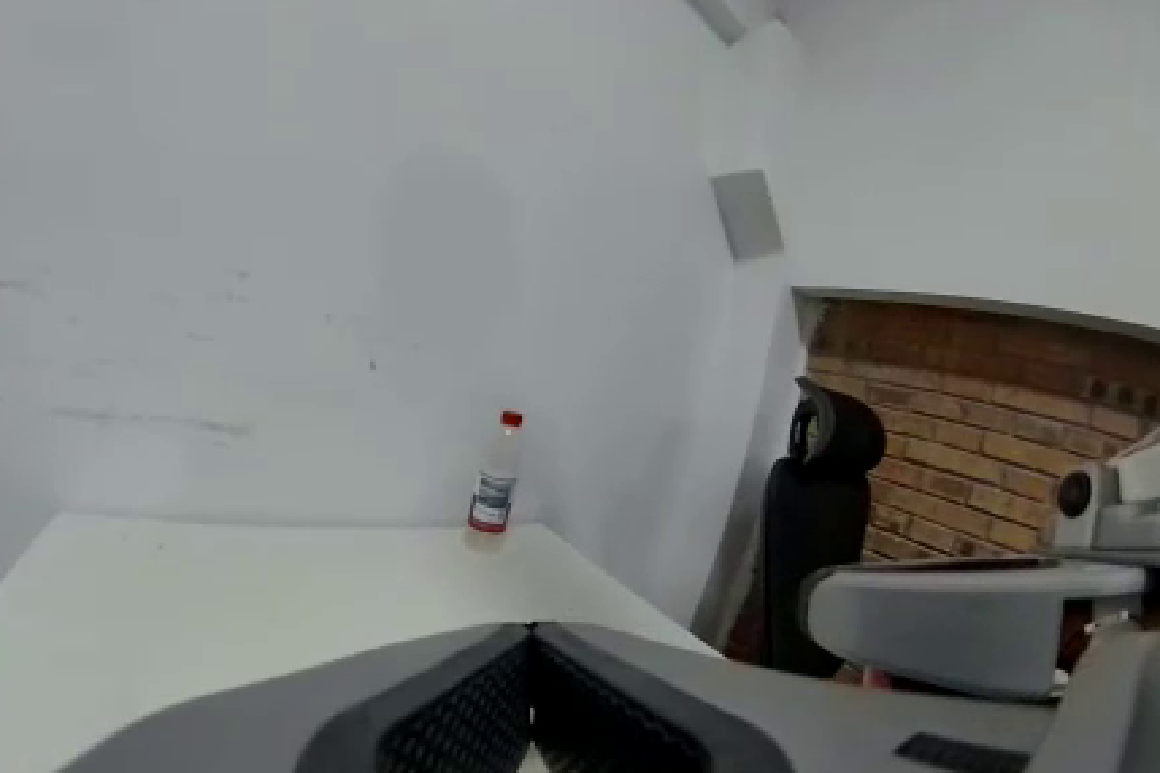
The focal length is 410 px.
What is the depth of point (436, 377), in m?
0.659
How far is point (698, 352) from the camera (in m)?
1.026
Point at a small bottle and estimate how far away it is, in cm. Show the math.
Pixel: (493, 493)
Edges: (485, 530), (511, 411)
Apparent size = sqrt((511 - 485)^2 + (530 - 411)^2) = 122 px
Actual size ≈ 19.5 cm
Distance = focal length * actual size / apparent size = 410 * 19.5 / 122 = 65.5 cm
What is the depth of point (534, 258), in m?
0.708
